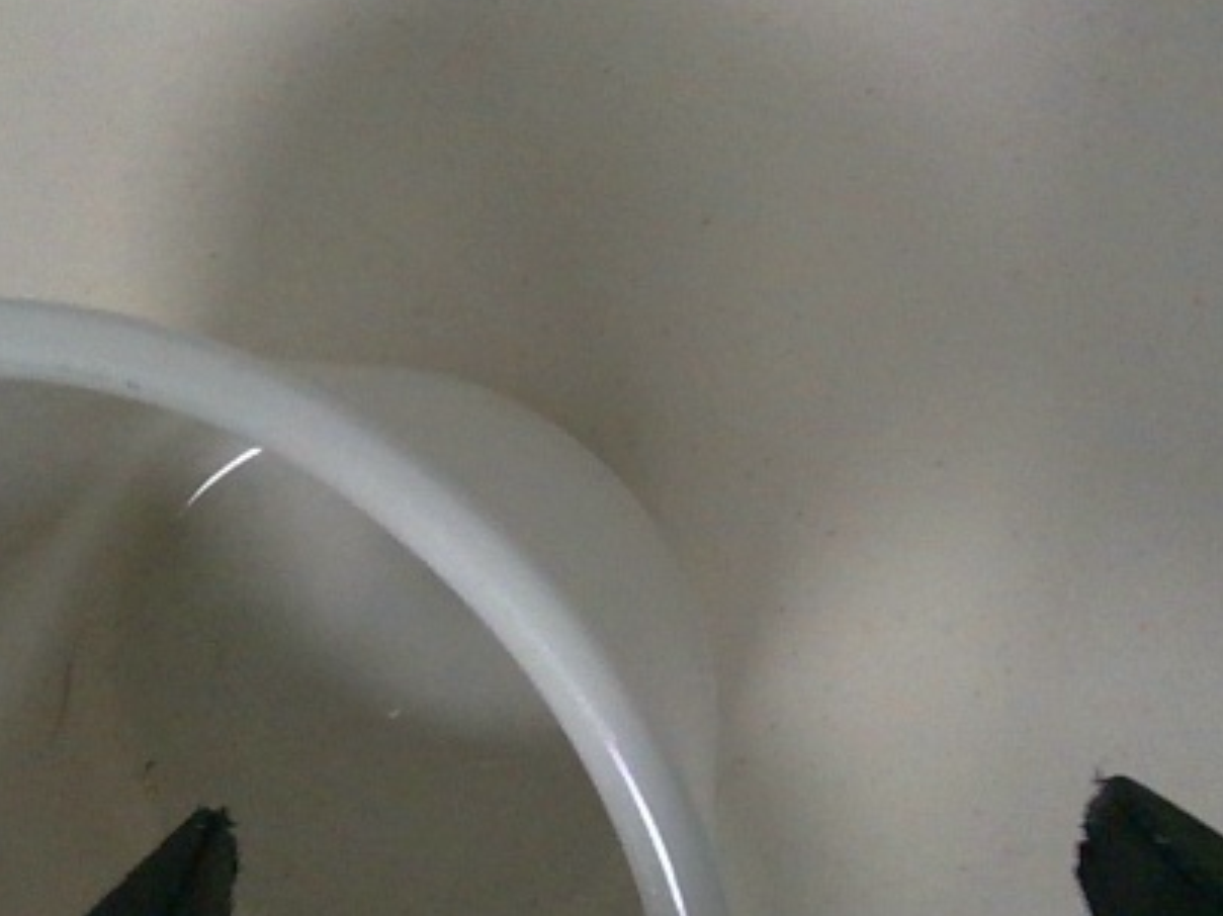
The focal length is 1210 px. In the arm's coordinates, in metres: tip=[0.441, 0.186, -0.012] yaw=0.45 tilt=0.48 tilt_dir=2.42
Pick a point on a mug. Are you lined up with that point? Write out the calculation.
Mug: pixel (538, 565)
Spot straight below the gripper: (657, 681)
Offset right in the picture ~ -0.001 m
Offset up in the picture ~ 0.023 m
Picture right, in the arm's axes = (cos(yaw), sin(yaw)) = (cos(0.45), sin(0.45)) = (0.900, 0.435)
Picture up, in the arm's axes = (-sin(yaw), cos(yaw)) = (-0.435, 0.900)
Move = offset right * picture right + offset up * picture up = -0.001 * (0.900, 0.435) + 0.023 * (-0.435, 0.900) = (-0.011, 0.020) m
Target = tip + move = (0.441, 0.186) + (-0.011, 0.020) = (0.430, 0.206) m
Length of the move = sqrt((-0.011)**2 + 0.020**2) = 0.023 m
Lined up (within 0.02 m)? 0.023 >= 0.02, so no
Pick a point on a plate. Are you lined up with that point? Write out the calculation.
Plate: pixel (417, 687)
Spot straight below the gripper: (657, 681)
Offset right in the picture ~ -0.030 m
Offset up in the picture ~ -0.001 m
Picture right, in the arm's axes = (cos(yaw), sin(yaw)) = (cos(0.45), sin(0.45)) = (0.900, 0.435)
Picture up, in the arm's axes = (-sin(yaw), cos(yaw)) = (-0.435, 0.900)
Move = offset right * picture right + offset up * picture up = -0.030 * (0.900, 0.435) + (-0.001) * (-0.435, 0.900) = (-0.027, -0.014) m
Target = tip + move = (0.441, 0.186) + (-0.027, -0.014) = (0.414, 0.172) m
Length of the move = sqrt((-0.027)**2 + (-0.014)**2) = 0.030 m
Lined up (within 0.02 m)? 0.030 >= 0.02, so no
